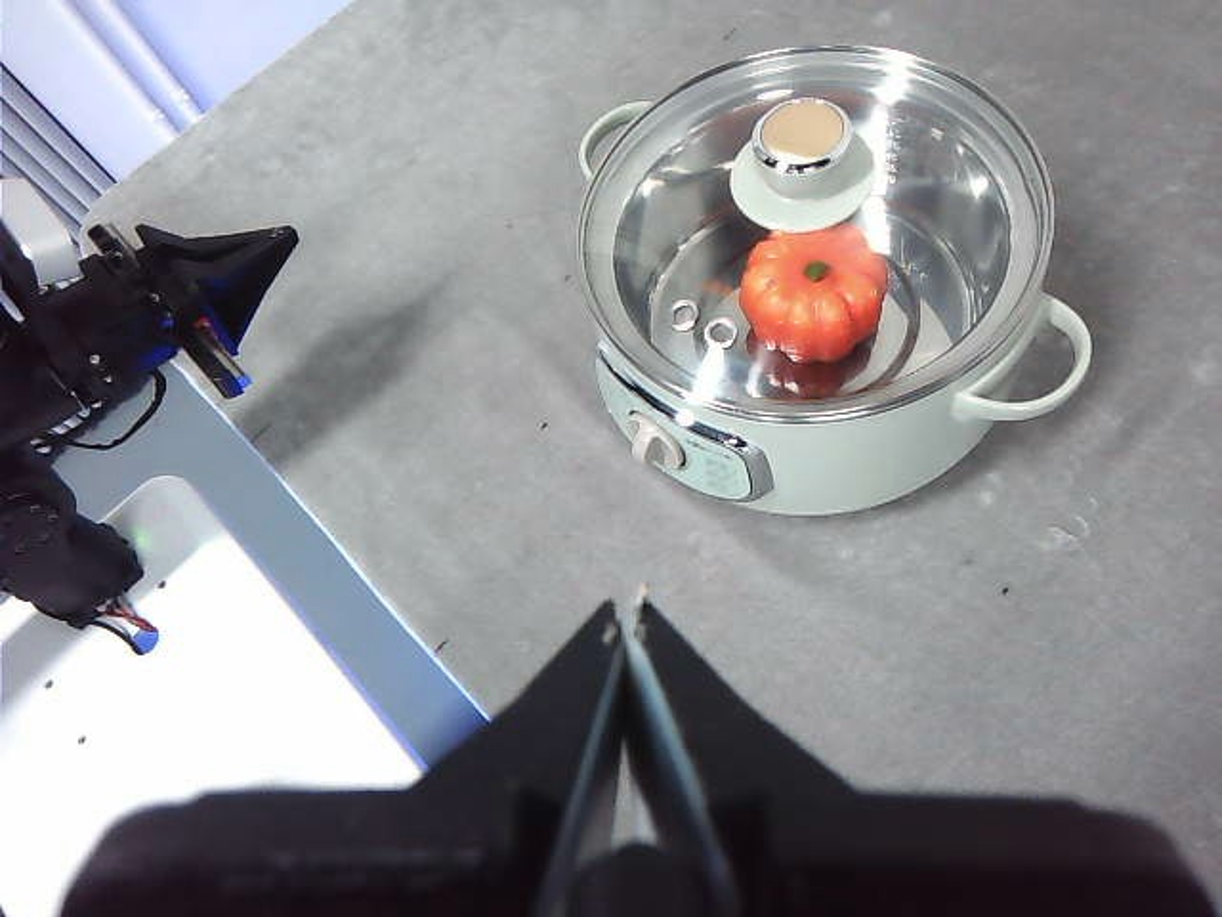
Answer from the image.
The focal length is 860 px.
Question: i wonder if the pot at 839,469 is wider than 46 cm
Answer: Nope.

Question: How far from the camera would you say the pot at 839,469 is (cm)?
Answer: 43.4 cm.

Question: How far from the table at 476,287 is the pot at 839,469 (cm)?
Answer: 33.1 cm.

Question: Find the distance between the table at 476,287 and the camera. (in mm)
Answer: 644 mm.

